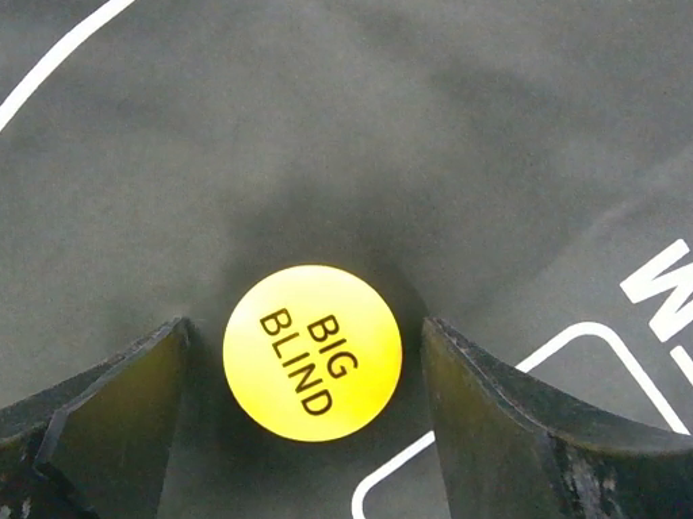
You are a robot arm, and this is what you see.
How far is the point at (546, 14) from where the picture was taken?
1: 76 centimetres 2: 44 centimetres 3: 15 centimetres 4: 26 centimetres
3
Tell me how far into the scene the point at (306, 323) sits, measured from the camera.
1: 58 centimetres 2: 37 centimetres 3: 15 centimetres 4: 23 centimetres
3
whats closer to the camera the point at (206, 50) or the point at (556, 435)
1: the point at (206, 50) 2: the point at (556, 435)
2
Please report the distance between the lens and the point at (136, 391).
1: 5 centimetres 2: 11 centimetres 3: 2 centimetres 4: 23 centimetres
2
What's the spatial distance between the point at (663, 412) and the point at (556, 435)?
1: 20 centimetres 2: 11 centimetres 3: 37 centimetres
2
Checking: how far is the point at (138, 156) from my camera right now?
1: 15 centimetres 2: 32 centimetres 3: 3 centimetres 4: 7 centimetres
1
